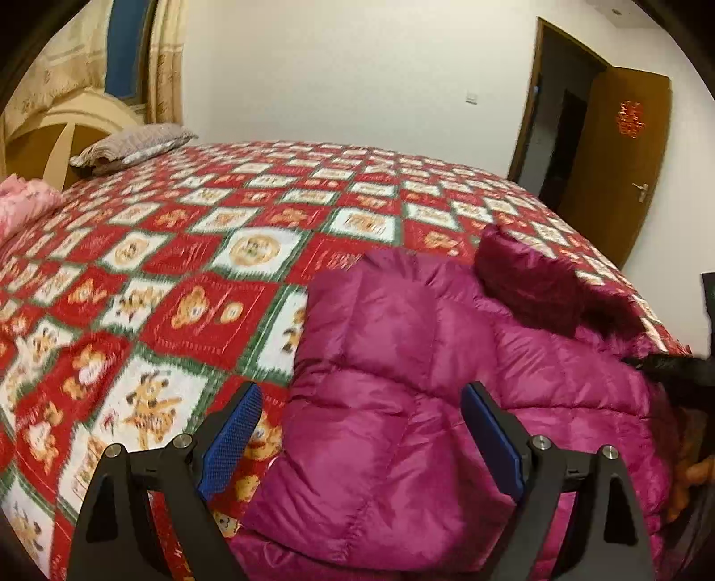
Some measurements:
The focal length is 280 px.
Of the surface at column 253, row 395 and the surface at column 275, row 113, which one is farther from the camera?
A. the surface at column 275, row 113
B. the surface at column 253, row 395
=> A
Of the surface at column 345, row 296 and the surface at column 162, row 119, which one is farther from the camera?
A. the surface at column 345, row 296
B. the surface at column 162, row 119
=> B
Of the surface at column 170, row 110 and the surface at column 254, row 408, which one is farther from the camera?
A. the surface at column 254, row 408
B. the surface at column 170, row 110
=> B
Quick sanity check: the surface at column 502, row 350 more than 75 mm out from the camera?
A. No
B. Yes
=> B
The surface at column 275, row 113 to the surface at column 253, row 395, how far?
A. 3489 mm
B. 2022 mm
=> B
